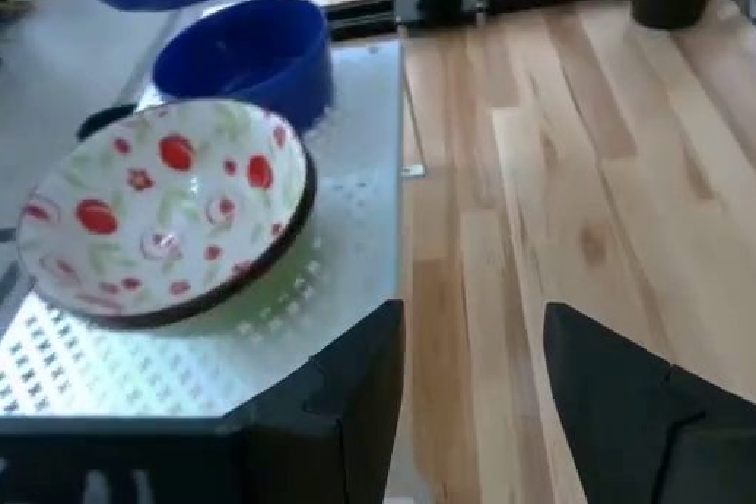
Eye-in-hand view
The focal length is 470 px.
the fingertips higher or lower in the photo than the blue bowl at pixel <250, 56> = lower
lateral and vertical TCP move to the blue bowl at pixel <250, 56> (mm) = left by 157, up by 69
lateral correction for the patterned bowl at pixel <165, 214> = left
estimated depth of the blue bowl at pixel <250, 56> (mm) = 361
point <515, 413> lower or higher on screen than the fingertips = lower
